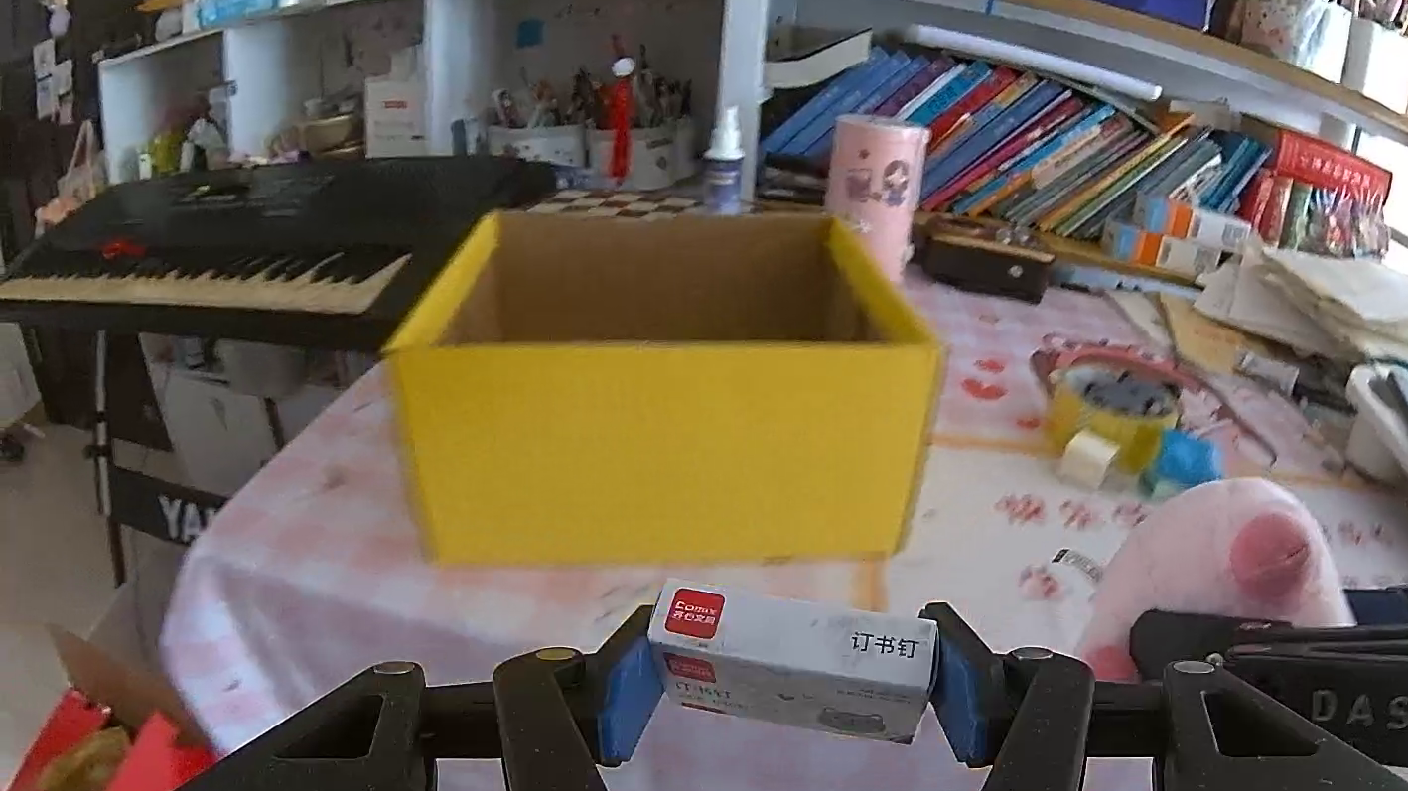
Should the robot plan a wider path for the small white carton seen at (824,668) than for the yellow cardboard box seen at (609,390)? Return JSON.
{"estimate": "no"}
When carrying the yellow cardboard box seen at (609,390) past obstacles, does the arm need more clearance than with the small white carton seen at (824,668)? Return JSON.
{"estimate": "yes"}
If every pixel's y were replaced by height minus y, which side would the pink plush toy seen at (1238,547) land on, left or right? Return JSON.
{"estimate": "right"}
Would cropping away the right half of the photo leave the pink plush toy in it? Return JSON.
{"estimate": "no"}
